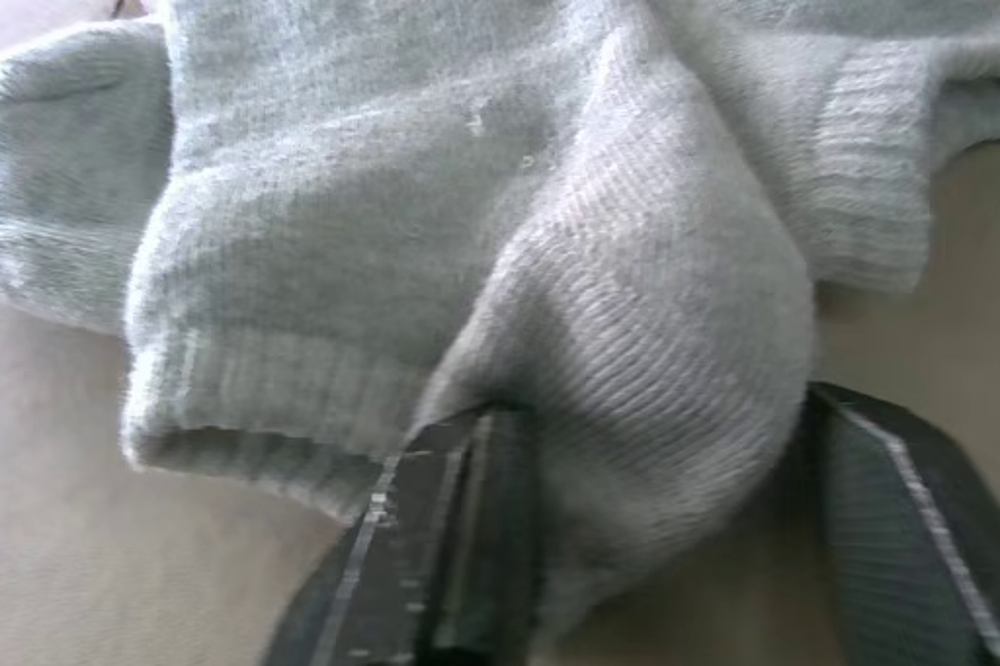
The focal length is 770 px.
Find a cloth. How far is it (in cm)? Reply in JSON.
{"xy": [852, 53], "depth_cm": 11.1}
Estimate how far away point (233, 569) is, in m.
0.097
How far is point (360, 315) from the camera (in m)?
0.096
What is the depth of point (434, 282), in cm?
10.0
